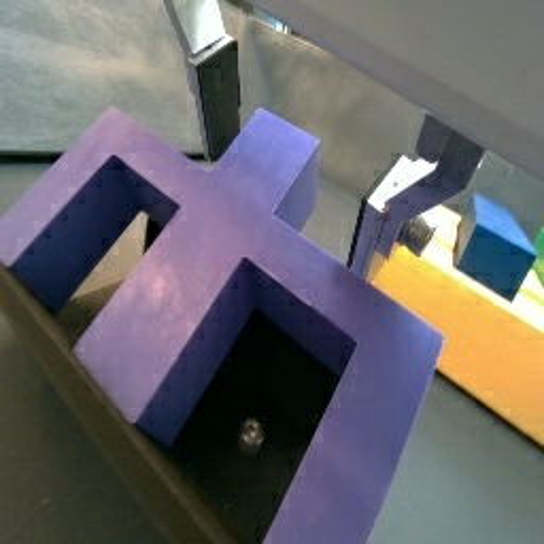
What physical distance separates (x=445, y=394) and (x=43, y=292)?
23.5cm

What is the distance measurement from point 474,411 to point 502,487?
48mm

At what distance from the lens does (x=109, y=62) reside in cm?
33.1

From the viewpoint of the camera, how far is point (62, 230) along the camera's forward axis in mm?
134

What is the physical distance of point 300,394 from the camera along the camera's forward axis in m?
0.146

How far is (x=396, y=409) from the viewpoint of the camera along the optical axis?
0.089 m

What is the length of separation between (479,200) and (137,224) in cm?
31.5

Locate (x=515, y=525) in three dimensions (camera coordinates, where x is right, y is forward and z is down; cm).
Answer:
(12.0, 15.9, 9.2)

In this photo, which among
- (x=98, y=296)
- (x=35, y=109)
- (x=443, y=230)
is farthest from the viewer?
(x=443, y=230)

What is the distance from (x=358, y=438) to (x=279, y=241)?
54 mm

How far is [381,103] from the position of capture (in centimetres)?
50.4

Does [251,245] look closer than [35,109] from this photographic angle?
Yes

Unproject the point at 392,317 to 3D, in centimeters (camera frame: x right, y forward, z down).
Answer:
(3.8, 9.9, 1.0)

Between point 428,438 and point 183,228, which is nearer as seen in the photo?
point 183,228

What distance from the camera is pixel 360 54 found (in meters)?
0.068

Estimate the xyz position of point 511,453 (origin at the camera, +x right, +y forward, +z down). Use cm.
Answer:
(14.7, 19.7, 8.2)

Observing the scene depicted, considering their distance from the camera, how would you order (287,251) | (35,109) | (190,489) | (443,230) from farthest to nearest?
(443,230)
(35,109)
(287,251)
(190,489)

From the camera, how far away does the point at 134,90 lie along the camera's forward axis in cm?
34.9

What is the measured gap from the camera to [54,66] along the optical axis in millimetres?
283

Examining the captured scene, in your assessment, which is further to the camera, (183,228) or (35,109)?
(35,109)

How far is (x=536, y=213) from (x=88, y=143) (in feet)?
1.698

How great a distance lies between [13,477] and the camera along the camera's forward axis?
10.4 centimetres

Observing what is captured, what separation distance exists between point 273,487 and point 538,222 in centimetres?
48.0
